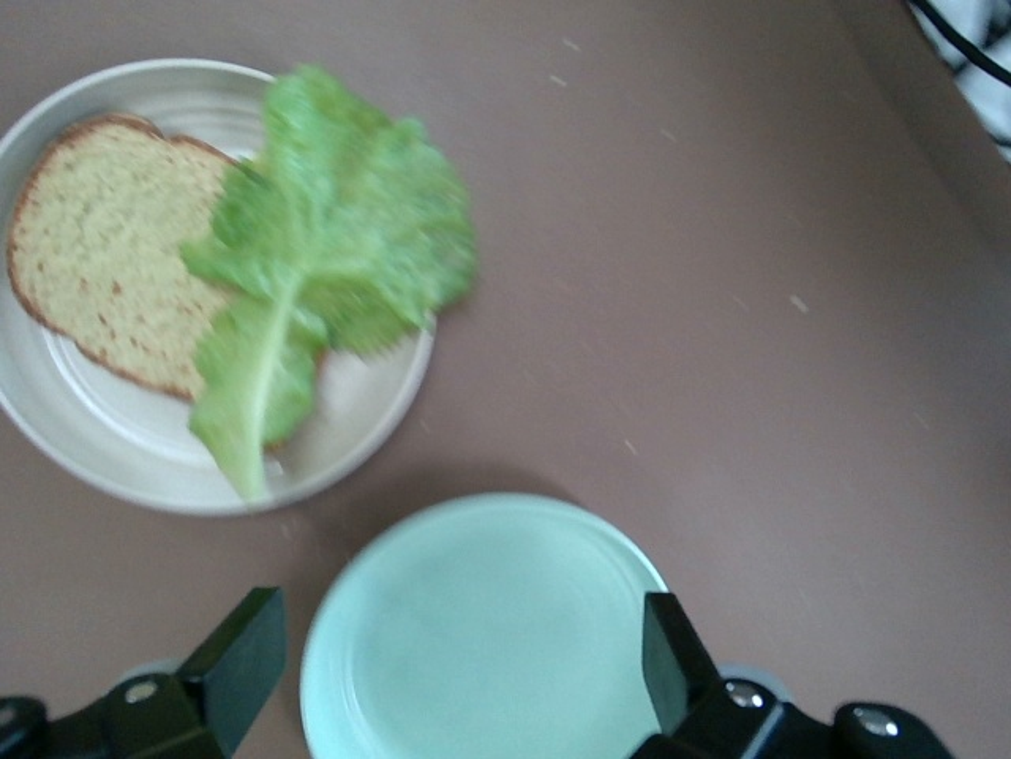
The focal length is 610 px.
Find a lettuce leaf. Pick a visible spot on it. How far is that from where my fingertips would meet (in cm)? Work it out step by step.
Where the fingertips would meet: at (469, 604), depth ≈ 16.4 cm
Lettuce leaf: at (324, 261), depth ≈ 25.3 cm
Forward = object depth − fingertip depth = 25.3 − 16.4 = 8.9 cm
Right of the fingertips ≈ -6.6 cm
Down from the fingertips ≈ -11.0 cm
Distance = √(forward² + right² + down²) = √(8.9² + (-6.6)² + (-11.0)²) = 15.6 cm
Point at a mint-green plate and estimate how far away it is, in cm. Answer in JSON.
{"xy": [490, 639], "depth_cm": 32.7}
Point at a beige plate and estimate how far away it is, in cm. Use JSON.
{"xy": [97, 443], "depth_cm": 27.8}
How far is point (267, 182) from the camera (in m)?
0.247
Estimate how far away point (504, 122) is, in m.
0.307
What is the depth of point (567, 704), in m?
0.338
